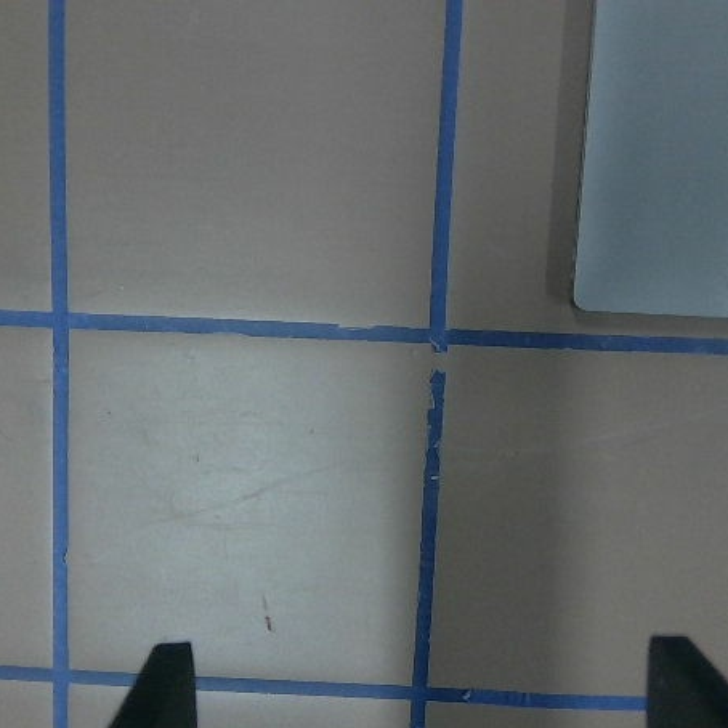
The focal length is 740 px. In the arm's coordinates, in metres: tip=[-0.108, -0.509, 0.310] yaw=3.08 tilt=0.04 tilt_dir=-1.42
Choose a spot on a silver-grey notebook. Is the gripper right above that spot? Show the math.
Silver-grey notebook: pixel (723, 162)
Where the gripper would land: (386, 439)
Offset right in the picture ≈ 0.205 m
Offset up in the picture ≈ 0.166 m
Picture right, in the arm's axes = (cos(yaw), sin(yaw)) = (cos(3.08), sin(3.08)) = (-0.998, 0.062)
Picture up, in the arm's axes = (-sin(yaw), cos(yaw)) = (-0.062, -0.998)
Move = offset right × picture right + offset up × picture up = 0.205 × (-0.998, 0.062) + 0.166 × (-0.062, -0.998) = (-0.215, -0.153) m
Goal = tip + move = (-0.108, -0.509) + (-0.215, -0.153) = (-0.323, -0.662) m
Length of the move = √((-0.215)² + (-0.153)²) = 0.264 m
Lined up (within 0.02 m)? 0.264 ≥ 0.02, so no
